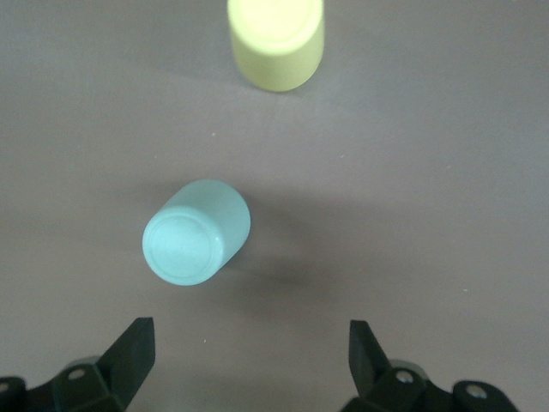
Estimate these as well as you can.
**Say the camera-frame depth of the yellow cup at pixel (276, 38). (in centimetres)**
19.5 centimetres

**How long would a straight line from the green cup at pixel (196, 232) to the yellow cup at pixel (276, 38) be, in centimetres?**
12.8 centimetres

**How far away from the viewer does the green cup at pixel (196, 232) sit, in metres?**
0.214 metres

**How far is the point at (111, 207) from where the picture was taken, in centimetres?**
30.2 centimetres

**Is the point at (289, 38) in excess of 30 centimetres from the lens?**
no

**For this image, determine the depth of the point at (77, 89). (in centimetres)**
28.3 centimetres

